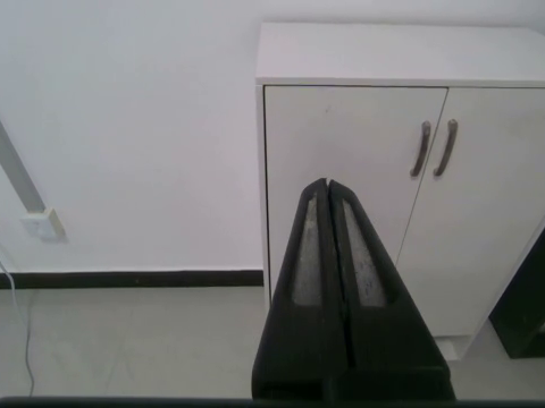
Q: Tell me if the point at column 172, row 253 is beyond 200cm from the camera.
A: no
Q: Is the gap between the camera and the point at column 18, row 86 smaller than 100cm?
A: yes
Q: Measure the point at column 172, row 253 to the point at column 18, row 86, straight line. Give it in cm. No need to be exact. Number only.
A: 51
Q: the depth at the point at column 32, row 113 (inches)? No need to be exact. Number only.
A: 30
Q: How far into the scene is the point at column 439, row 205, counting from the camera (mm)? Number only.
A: 580
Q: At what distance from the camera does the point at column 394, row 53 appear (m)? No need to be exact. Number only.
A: 0.51
